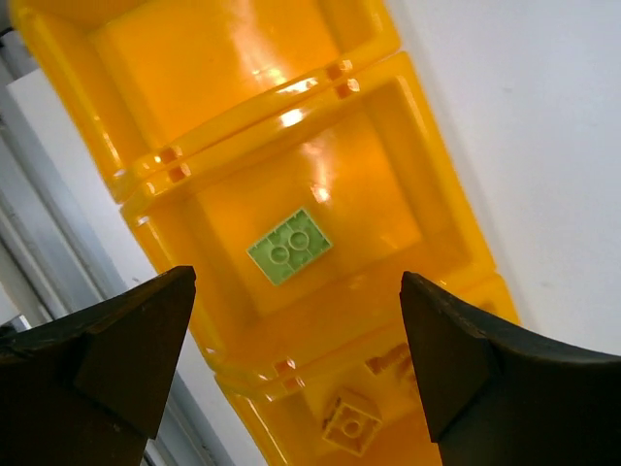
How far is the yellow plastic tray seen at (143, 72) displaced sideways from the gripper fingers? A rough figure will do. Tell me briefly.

10 centimetres to the left, approximately.

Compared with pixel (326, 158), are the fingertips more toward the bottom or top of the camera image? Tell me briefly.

The fingertips are nearer the bottom of the camera image than pixel (326, 158).

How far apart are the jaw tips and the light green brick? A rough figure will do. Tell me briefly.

Close to 10 centimetres.

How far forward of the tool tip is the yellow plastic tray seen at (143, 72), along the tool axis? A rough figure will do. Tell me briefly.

Roughly 15 centimetres.

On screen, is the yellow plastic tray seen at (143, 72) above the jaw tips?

Yes.

